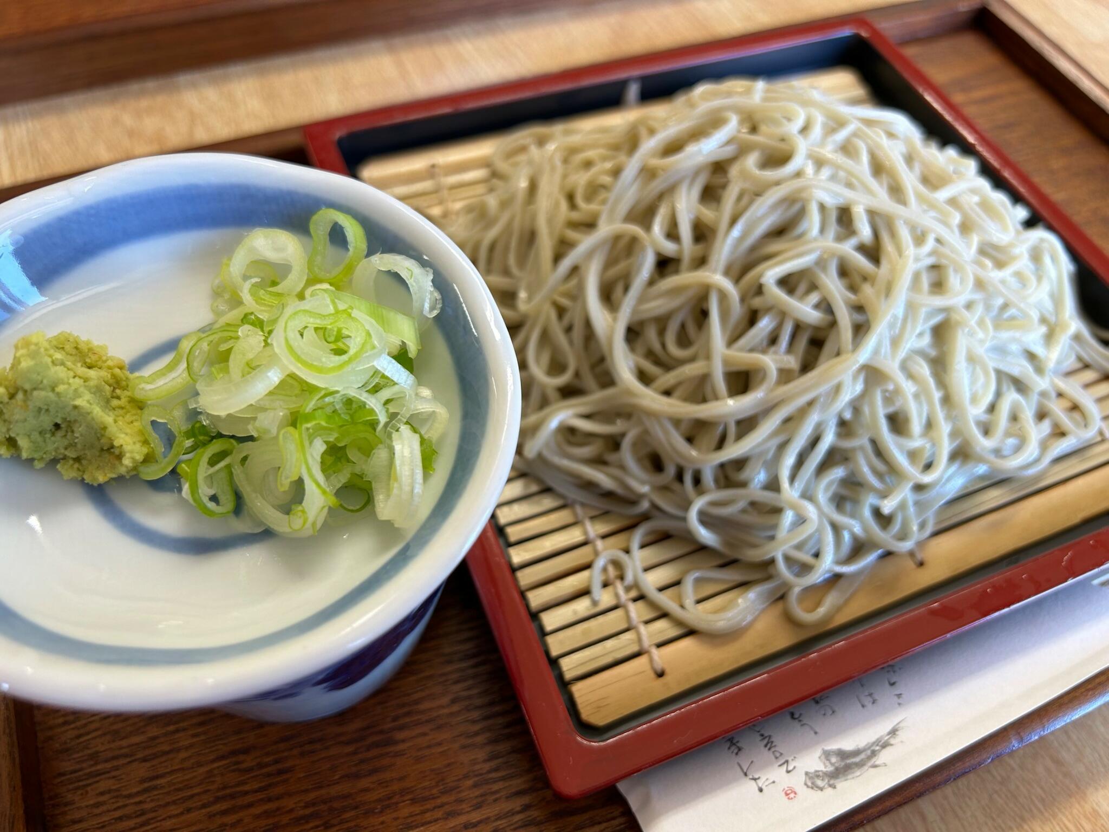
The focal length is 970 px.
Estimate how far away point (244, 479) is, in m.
0.14
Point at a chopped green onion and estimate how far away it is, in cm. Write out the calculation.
Pixel: (299, 388)
Opposite edges: (244, 511), (364, 233)
Size in pixels = sqrt((364 - 244)^2 + (511 - 233)^2) = 303 px
True size: about 4.2 cm
Distance from the camera = focal length * true size / size in pixels = 970 * 4.2 / 303 = 13.4 cm
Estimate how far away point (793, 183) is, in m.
0.19
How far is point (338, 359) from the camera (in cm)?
13.0
